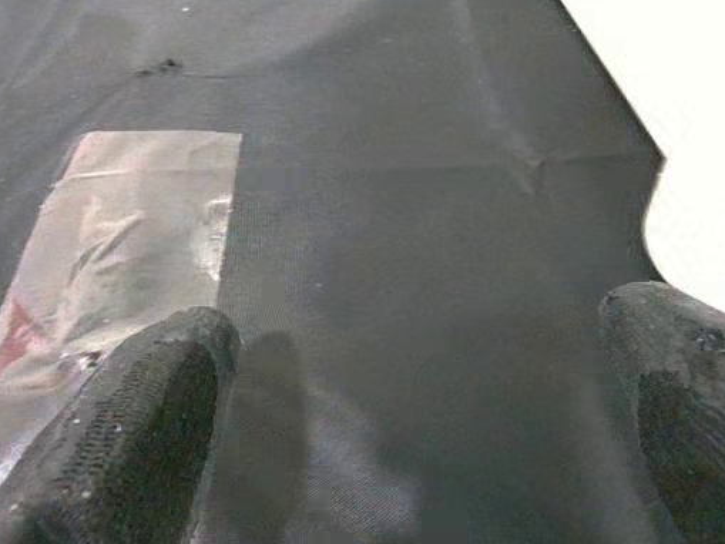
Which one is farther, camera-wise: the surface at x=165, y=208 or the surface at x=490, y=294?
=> the surface at x=165, y=208
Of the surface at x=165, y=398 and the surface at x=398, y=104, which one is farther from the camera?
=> the surface at x=398, y=104
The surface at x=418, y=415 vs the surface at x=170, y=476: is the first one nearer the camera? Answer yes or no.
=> no
